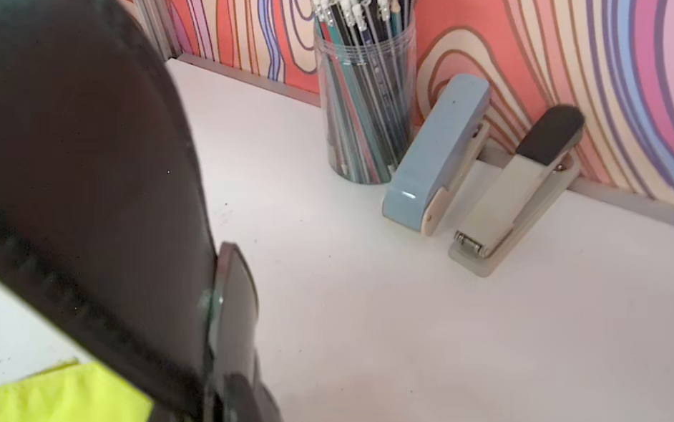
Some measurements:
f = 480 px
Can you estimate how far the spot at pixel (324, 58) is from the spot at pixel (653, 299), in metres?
roughly 0.291m
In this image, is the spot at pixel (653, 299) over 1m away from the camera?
no
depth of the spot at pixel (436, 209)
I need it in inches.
Depth: 18.1in.
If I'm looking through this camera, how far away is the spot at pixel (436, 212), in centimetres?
46.1cm from the camera.
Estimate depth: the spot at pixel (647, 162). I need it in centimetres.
It's about 48.1cm away.
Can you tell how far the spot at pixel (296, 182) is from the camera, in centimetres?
Maybe 51.6cm.
